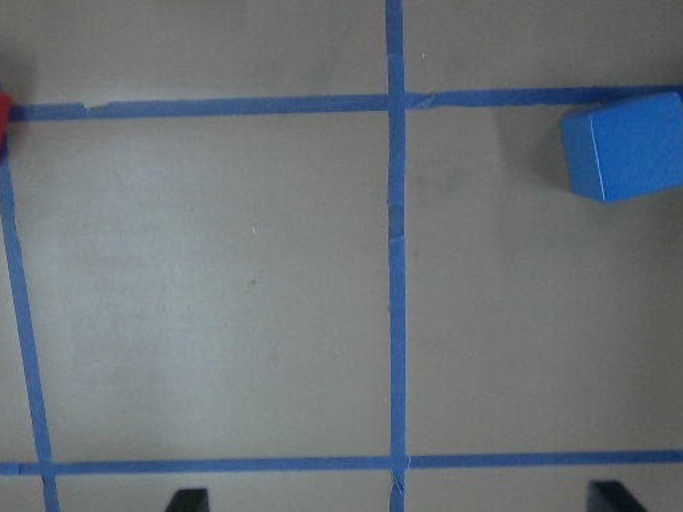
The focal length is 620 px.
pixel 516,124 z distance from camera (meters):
0.379
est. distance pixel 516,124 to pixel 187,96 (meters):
0.200
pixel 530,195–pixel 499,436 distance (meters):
0.165
